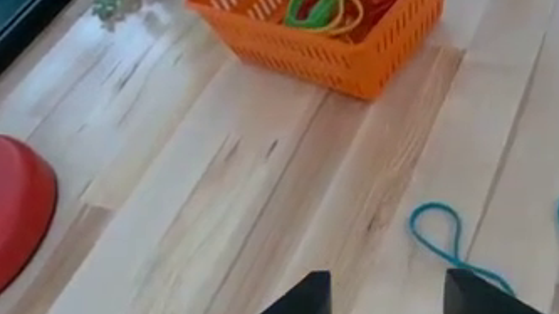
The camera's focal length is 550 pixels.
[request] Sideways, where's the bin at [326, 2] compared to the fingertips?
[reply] 2.3cm left.
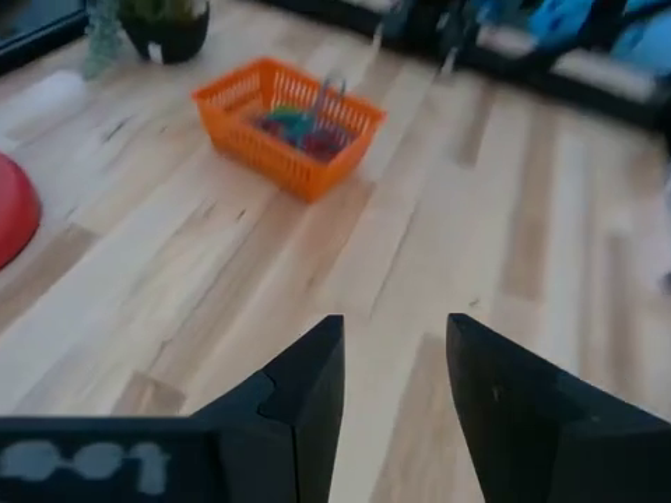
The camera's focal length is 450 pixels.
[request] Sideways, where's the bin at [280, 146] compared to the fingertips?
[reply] 7.9cm left.
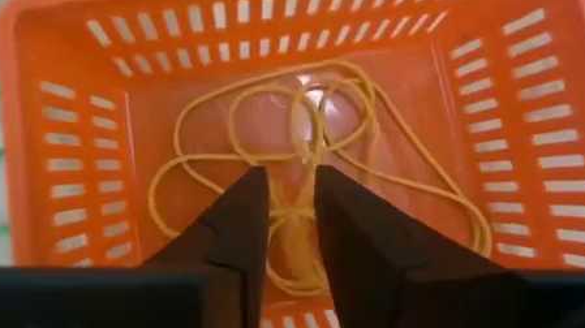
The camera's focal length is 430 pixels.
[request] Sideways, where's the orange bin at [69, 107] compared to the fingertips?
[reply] 6.3cm left.
